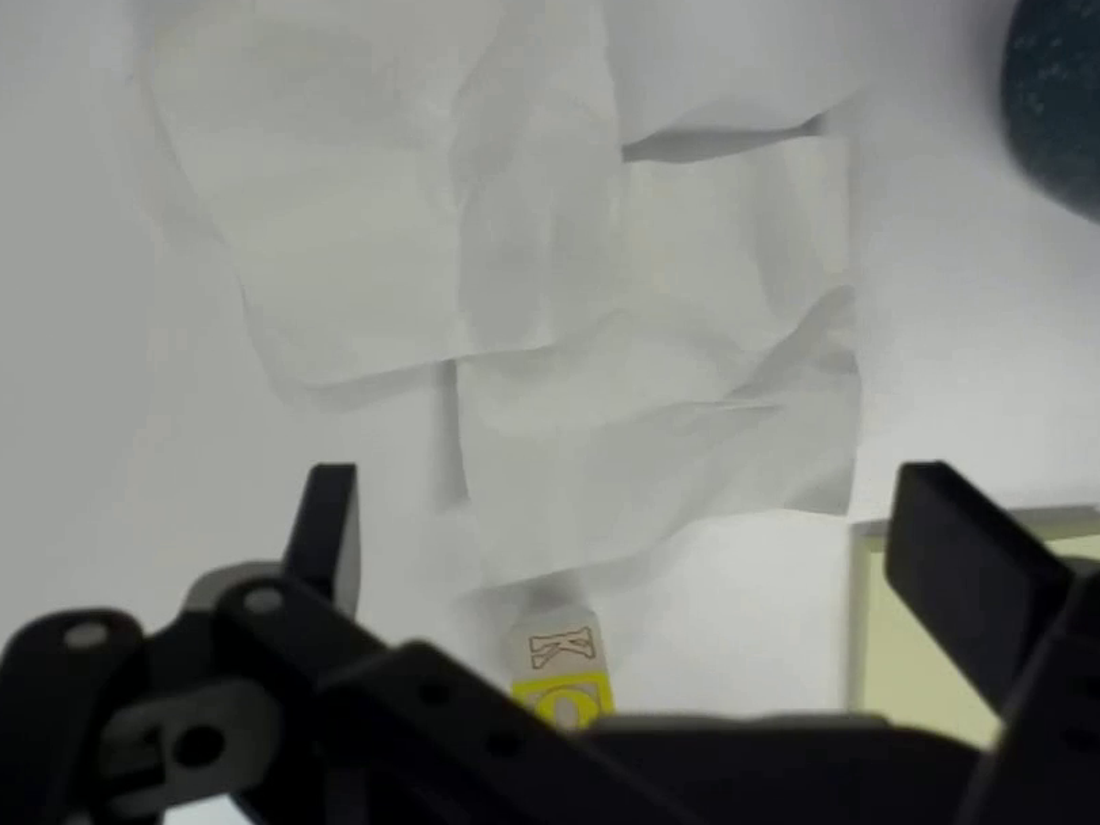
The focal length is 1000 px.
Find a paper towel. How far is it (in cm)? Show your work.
Location: (674, 419)
Opposite edges: (460, 388), (851, 330)
Apparent size = √((851 - 460)² + (388 - 330)²) = 395 px
Real size ≈ 11.7 cm
Depth = focal length × real size / apparent size = 1000 × 11.7 / 395 = 29.6 cm
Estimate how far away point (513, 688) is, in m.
0.324
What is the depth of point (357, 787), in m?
0.096
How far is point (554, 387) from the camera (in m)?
0.298
